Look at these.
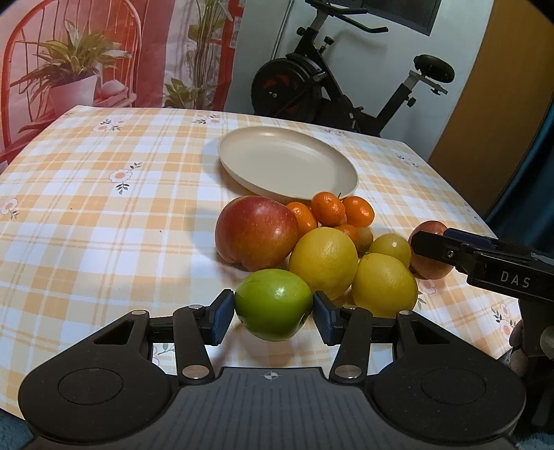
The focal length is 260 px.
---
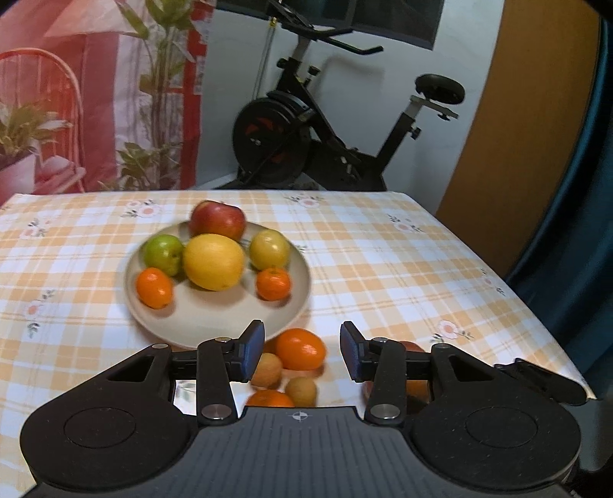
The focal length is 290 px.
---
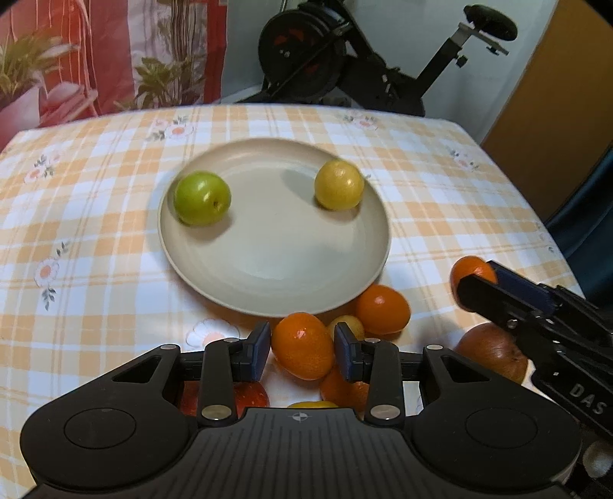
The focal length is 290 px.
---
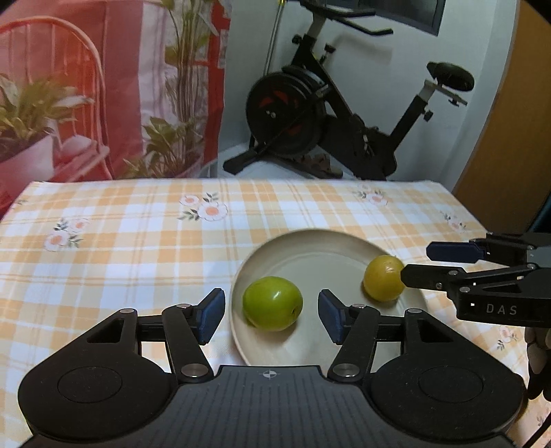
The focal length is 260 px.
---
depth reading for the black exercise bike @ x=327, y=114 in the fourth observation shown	1132 millimeters
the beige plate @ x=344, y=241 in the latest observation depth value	282 millimeters
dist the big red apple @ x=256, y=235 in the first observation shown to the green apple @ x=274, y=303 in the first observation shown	72 millimeters
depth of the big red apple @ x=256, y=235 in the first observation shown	191 millimeters
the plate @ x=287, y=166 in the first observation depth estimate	360 millimeters
